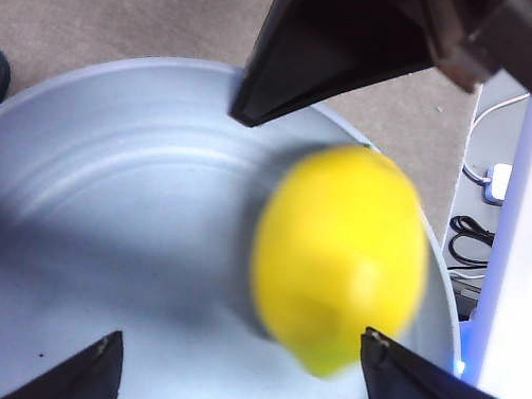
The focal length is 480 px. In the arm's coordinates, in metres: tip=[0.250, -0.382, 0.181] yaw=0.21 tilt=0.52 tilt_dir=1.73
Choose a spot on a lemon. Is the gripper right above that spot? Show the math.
Lemon: pixel (337, 264)
Where the gripper would land: (238, 341)
Gap right in the picture ~ 0.036 m
Gap up in the picture ~ 0.032 m
Picture right, in the arm's axes = (cos(yaw), sin(yaw)) = (cos(0.21), sin(0.21)) = (0.978, 0.208)
Picture up, in the arm's axes = (-sin(yaw), cos(yaw)) = (-0.208, 0.978)
Move = gap right * picture right + gap up * picture up = 0.036 * (0.978, 0.208) + 0.032 * (-0.208, 0.978) = (0.029, 0.039) m
New position = tip + move = (0.250, -0.382) + (0.029, 0.039) = (0.279, -0.343) m
Length of the move = sqrt(0.029**2 + 0.039**2) = 0.049 m
Lined up (within 0.02 m)? 0.049 >= 0.02, so no
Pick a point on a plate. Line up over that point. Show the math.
Plate: pixel (95, 146)
Where the gripper would land: (238, 341)
Gap right in the picture ~ -0.058 m
Gap up in the picture ~ 0.081 m
Picture right, in the arm's axes = (cos(yaw), sin(yaw)) = (cos(0.21), sin(0.21)) = (0.978, 0.208)
Picture up, in the arm's axes = (-sin(yaw), cos(yaw)) = (-0.208, 0.978)
Move = gap right * picture right + gap up * picture up = -0.058 * (0.978, 0.208) + 0.081 * (-0.208, 0.978) = (-0.074, 0.067) m
New position = tip + move = (0.250, -0.382) + (-0.074, 0.067) = (0.176, -0.315) m
Length of the move = sqrt((-0.074)**2 + 0.067**2) = 0.100 m
Lined up already (within 0.02 m)? 0.100 >= 0.02, so no
